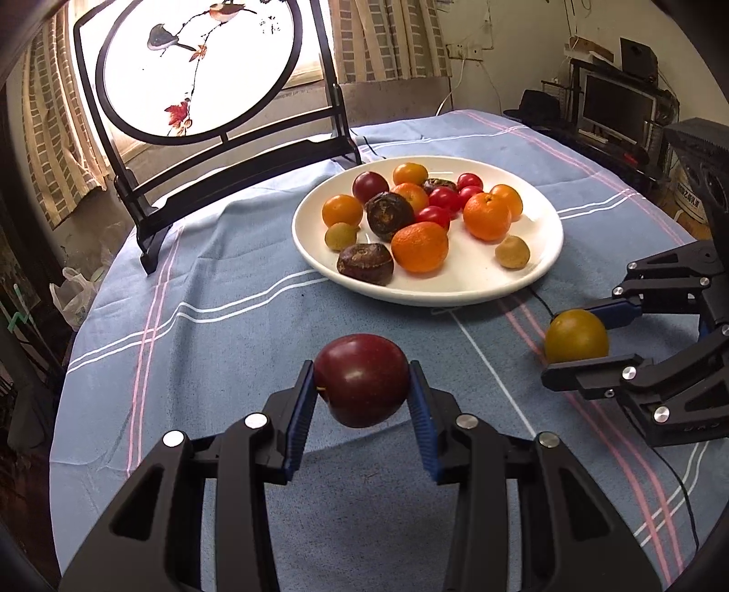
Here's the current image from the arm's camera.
Prompt: Which side edge, right or left, would the yellow-green fruit seen at <575, 336> leave the frame through if it took the longest horizontal path out? Format: JSON
Response: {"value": "left"}

Prompt: If the image is rotated 180 degrees, which side of the dark red round plum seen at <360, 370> does the yellow-green fruit seen at <575, 336> end up on: right or left? Format: JSON
Response: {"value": "left"}

